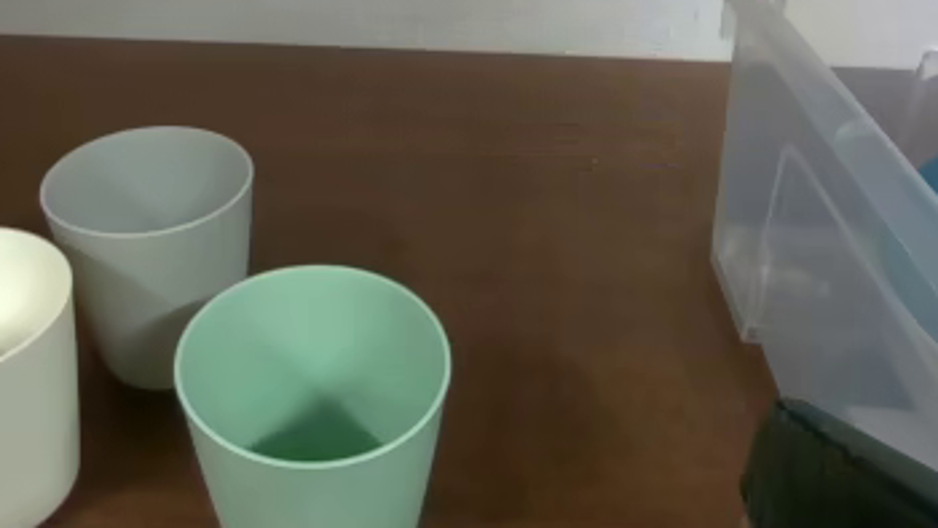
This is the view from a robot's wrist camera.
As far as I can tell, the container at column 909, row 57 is 37.1 centimeters from the camera.
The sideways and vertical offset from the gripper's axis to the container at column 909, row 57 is 24.4 centimeters to the right and 5.7 centimeters down.
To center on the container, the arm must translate right.
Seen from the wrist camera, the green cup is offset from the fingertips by 0.9 centimeters to the left.
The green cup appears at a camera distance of 28.8 centimeters.
